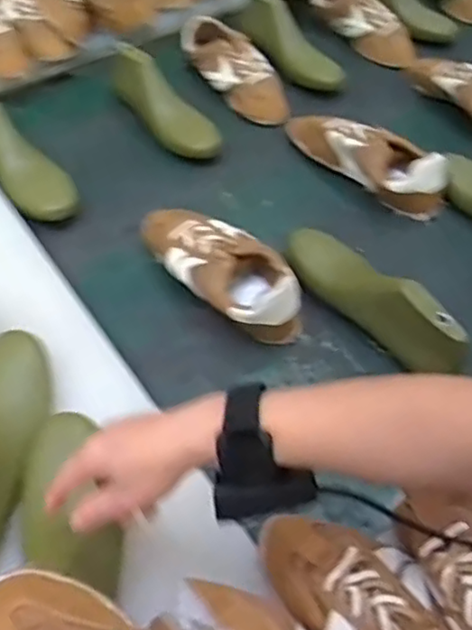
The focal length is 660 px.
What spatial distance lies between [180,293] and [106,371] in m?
0.137

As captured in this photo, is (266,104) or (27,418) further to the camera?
(266,104)

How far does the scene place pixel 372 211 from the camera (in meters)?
0.928

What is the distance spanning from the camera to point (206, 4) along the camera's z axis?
1119mm

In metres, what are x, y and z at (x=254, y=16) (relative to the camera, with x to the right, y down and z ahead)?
(0.033, -0.524, 1.106)

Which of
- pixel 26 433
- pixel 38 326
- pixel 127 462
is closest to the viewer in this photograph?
pixel 127 462

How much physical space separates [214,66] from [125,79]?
159 millimetres

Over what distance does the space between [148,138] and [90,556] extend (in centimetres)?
61.3

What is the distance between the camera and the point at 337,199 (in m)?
0.937

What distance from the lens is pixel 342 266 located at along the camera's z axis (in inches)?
30.85

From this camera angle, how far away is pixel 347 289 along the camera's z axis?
777 mm

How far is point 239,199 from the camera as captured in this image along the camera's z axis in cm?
90.6

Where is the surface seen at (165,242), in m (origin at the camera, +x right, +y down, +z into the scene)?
(-0.087, -0.091, 0.804)

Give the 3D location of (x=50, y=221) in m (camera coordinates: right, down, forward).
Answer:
(-0.244, -0.124, 0.856)

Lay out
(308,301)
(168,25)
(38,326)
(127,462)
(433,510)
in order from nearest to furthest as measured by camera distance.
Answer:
(127,462)
(433,510)
(38,326)
(308,301)
(168,25)

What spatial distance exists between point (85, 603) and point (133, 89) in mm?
754

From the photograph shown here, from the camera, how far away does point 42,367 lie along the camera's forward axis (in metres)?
0.660

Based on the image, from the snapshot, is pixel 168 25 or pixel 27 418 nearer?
pixel 27 418

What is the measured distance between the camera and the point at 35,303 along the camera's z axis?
74.4 cm

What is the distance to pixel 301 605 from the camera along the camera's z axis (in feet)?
1.786

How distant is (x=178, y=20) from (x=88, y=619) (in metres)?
0.937

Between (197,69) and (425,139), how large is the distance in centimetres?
43.2

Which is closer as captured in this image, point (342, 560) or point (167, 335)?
point (342, 560)
